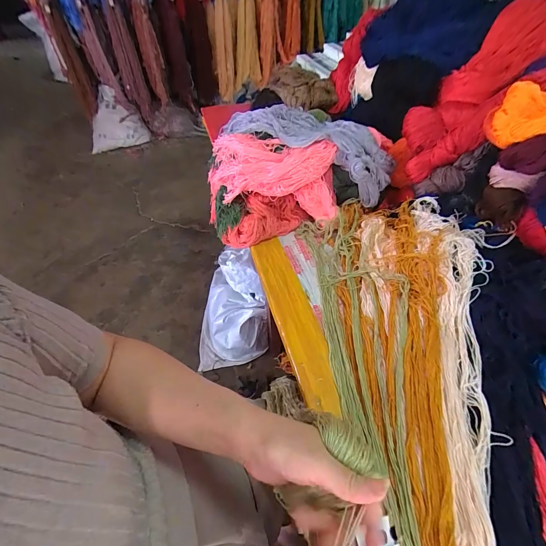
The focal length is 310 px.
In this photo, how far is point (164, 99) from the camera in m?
2.150

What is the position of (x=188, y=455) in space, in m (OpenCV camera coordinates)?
(-0.110, 0.238, 0.409)

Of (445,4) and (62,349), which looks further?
(445,4)

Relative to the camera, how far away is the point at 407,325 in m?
0.474

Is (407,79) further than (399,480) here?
Yes

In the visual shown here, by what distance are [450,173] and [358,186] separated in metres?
0.171

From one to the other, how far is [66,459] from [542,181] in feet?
2.080

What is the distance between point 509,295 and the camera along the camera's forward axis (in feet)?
1.532

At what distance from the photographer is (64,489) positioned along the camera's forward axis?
0.204 metres

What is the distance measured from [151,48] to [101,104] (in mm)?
529

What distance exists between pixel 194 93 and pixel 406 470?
97.35 inches

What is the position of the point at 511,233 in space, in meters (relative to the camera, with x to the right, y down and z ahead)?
(0.372, -0.061, 0.492)

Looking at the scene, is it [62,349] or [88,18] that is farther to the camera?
[88,18]

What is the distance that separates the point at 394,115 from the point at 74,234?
168.9 centimetres

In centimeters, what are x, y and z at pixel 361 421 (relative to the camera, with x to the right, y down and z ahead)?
(11.2, 18.7, 39.7)

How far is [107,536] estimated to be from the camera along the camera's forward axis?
222 mm

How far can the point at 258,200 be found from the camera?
659 millimetres

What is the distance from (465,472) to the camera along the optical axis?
327 millimetres

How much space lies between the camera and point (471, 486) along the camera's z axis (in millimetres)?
317

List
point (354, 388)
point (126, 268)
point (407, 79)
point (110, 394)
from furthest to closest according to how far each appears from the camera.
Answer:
point (126, 268) > point (407, 79) > point (354, 388) > point (110, 394)

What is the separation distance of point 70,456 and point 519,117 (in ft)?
2.085

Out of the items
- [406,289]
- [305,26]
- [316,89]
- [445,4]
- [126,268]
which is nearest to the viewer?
[406,289]

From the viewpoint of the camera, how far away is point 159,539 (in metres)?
0.301
